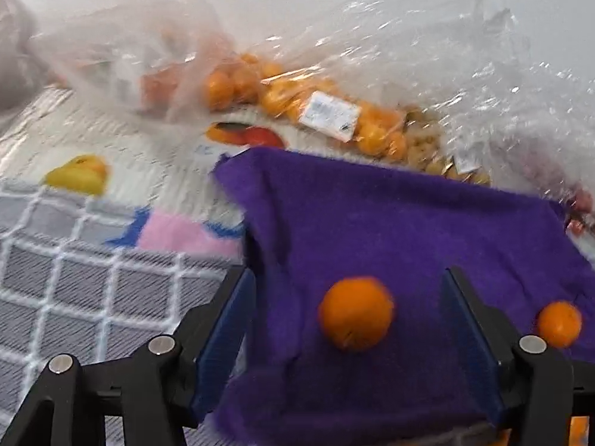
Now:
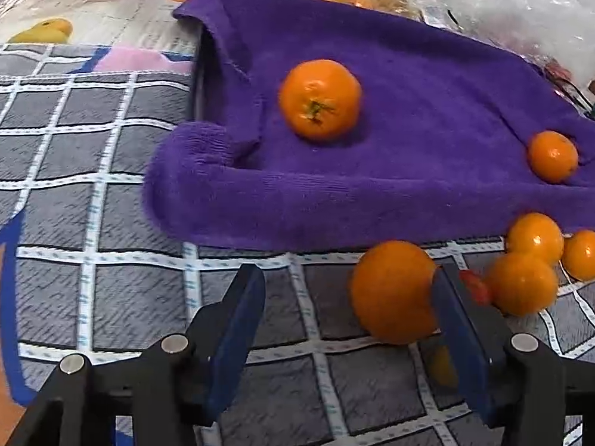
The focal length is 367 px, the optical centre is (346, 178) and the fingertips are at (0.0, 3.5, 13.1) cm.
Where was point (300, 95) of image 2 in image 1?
[338, 324]
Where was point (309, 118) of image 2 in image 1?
[345, 343]
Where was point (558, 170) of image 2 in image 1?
[563, 340]
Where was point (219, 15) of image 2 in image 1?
[260, 202]
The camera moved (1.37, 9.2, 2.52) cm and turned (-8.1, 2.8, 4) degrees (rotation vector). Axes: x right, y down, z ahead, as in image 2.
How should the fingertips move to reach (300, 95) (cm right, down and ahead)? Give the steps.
In image 1: (338, 324)
Lens distortion: small
Corrected for the turn = (338, 324) rotated by (8.1, -2.8, -4) degrees = (329, 268)
Disparity in y = 268 - 95 = 173 px
Pixels from centre = 268 - 178 = 90 px
Depth = (focal length * move down - pixels from centre * move ahead) / disparity = (367 * 9.2 - 90 * 2.52) / 173 = (3376.4 - 226.8) / 173 = 3149.6 / 173 = 18.2 cm
Right of the camera = (x - centre x) * depth / focal length = (300 - 346) * 18.2 / 367 = -2.3 cm
Down from the camera = (y - centre y) * depth / focal length = (95 - 178) * 18.2 / 367 = -4.1 cm
Offset = (right, down, depth) - fingertips = (-2.3, -4.1, 18.2) - (0.0, 3.5, 13.1) = (-2.3, -7.6, 5.1) cm
Between the fingers? no
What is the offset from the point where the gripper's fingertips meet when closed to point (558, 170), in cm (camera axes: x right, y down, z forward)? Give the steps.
In image 1: (563, 340)
Lens distortion: too large to triangulate
Depth: about 23.9 cm
Right of the camera: about 15.7 cm
Down from the camera: about -0.7 cm
Offset = (right, down, depth) - fingertips = (15.7, -0.7, 23.9) - (0.0, 3.5, 13.1) = (15.7, -4.2, 10.8) cm
Between the fingers? no
